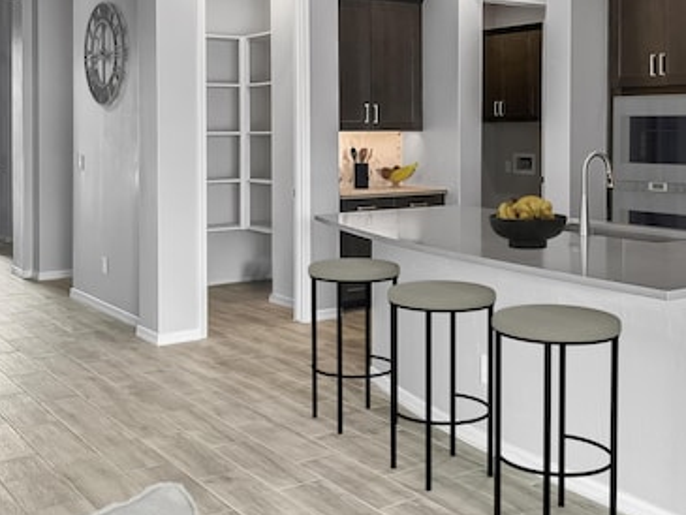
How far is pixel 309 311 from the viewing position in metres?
6.67

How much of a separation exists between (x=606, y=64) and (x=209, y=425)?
3.59 meters

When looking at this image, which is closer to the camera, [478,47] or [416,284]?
[416,284]

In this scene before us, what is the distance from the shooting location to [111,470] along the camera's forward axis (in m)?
3.91

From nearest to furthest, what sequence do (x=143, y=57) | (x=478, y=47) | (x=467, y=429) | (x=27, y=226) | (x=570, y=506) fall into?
(x=570, y=506) < (x=467, y=429) < (x=143, y=57) < (x=478, y=47) < (x=27, y=226)

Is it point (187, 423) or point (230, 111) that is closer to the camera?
point (187, 423)

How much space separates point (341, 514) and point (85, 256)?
15.4 feet

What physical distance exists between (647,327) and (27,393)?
3210 mm

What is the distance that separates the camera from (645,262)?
3251mm

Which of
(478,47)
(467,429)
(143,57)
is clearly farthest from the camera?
(478,47)

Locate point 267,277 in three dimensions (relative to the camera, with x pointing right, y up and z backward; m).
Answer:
(-0.65, -0.17, -8.55)

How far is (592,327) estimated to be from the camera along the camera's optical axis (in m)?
2.99

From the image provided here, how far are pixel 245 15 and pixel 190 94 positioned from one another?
216cm

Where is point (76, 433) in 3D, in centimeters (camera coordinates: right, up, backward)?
(-115, -76, -439)

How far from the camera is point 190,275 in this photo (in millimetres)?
6198

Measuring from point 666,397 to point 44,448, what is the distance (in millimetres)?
2539

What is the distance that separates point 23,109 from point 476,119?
13.0 feet

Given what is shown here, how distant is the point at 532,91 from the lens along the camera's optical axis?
306 inches

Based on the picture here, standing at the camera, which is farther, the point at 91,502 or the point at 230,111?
the point at 230,111

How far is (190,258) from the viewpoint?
6191 millimetres

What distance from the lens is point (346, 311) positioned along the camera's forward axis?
6.95 metres

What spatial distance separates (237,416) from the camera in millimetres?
4570

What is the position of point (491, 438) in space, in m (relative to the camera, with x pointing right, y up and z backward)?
(0.59, -0.72, -3.87)
